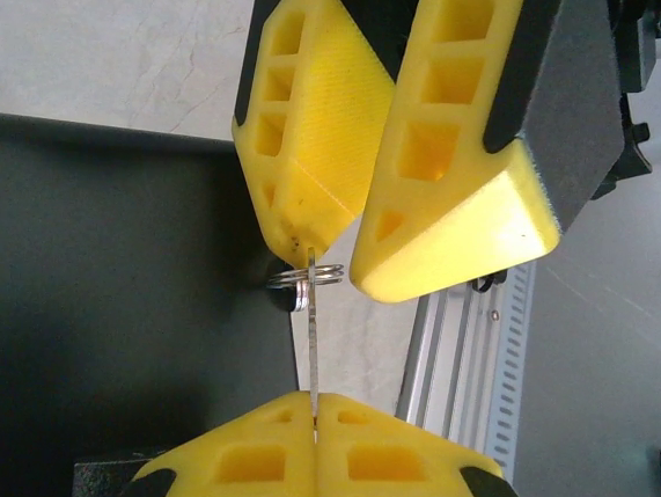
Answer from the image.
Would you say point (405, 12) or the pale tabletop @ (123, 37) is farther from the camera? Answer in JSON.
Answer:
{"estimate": "pale tabletop @ (123, 37)"}
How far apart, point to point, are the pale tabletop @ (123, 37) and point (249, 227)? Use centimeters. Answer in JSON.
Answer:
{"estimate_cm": 24.4}
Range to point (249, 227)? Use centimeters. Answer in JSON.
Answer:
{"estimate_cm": 12.6}
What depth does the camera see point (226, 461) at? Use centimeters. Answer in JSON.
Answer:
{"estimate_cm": 6.9}
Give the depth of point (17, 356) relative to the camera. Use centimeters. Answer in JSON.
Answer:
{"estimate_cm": 8.8}
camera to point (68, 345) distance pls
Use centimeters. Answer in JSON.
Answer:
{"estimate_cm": 9.4}
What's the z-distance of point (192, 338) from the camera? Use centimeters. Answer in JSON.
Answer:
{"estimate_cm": 10.9}
